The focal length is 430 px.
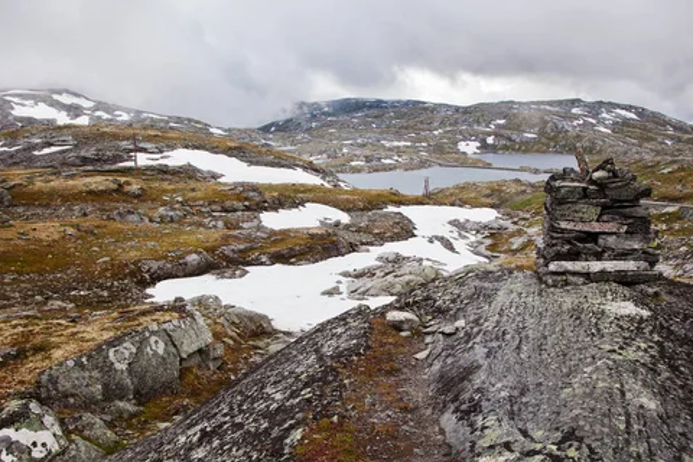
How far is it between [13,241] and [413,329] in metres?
42.7

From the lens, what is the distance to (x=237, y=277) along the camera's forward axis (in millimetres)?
41492

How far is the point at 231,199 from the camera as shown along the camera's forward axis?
72030mm

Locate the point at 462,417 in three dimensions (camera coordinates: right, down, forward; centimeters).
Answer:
(268, 431, 956)

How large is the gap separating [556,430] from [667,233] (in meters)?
57.3

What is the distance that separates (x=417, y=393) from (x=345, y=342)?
3.18 m

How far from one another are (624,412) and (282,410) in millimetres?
7748

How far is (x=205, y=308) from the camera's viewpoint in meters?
29.9

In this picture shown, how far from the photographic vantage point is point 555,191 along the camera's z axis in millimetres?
15481

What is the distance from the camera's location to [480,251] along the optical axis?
66.5 m

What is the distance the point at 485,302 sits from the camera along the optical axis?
15.0 m

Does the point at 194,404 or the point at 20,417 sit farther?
the point at 194,404

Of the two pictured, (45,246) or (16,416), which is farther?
(45,246)

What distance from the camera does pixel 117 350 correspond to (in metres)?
18.9

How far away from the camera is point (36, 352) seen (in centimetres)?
1972

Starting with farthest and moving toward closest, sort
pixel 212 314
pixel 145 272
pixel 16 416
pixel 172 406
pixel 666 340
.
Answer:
1. pixel 145 272
2. pixel 212 314
3. pixel 172 406
4. pixel 16 416
5. pixel 666 340

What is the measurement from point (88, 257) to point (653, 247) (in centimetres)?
4397

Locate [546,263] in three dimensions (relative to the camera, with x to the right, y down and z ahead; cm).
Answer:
(752, 124, 1583)

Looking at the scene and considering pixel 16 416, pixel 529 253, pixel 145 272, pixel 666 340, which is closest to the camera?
pixel 666 340

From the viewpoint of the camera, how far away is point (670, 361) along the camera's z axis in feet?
33.2

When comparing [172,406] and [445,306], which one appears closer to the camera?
[445,306]

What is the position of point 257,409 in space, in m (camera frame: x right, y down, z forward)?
(-2.40, 4.85, 11.37)

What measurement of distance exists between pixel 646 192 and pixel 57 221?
187ft
